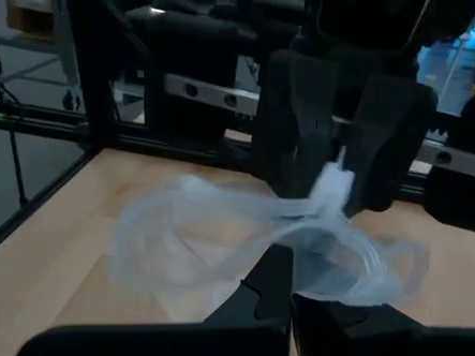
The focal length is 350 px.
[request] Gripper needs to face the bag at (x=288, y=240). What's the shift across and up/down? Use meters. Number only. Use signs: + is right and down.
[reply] -0.001, -0.007
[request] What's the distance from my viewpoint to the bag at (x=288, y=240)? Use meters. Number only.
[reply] 0.101
